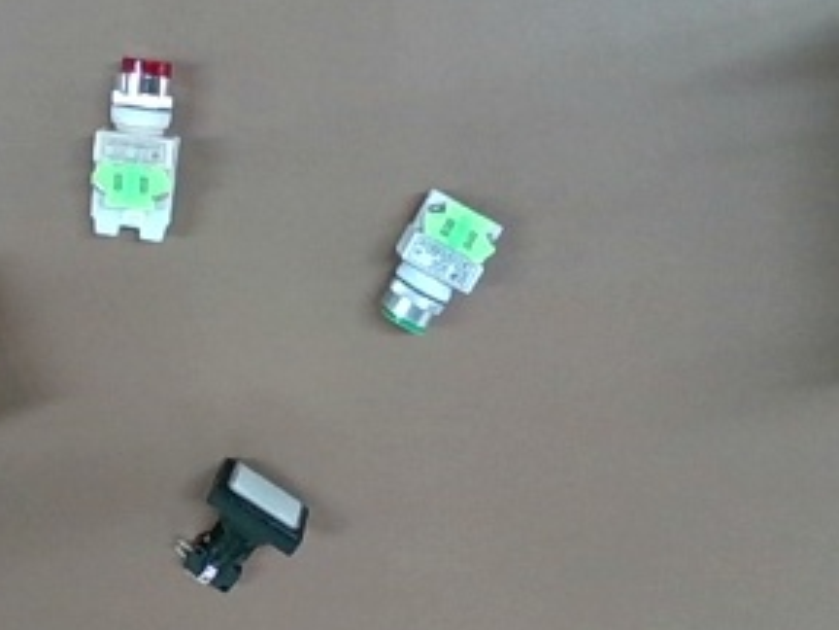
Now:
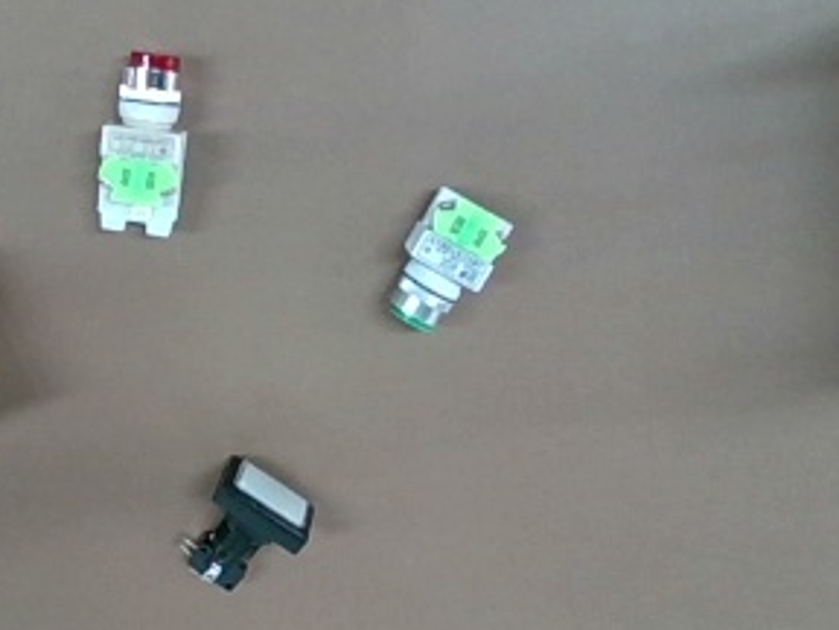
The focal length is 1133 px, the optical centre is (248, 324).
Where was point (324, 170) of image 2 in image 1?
[315, 174]
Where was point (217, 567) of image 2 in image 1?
[212, 569]
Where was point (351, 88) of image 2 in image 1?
[341, 93]
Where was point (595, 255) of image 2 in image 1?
[585, 256]
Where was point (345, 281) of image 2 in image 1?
[337, 284]
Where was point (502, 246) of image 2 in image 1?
[492, 248]
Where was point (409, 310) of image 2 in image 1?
[400, 312]
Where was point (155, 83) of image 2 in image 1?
[147, 88]
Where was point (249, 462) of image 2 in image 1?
[243, 464]
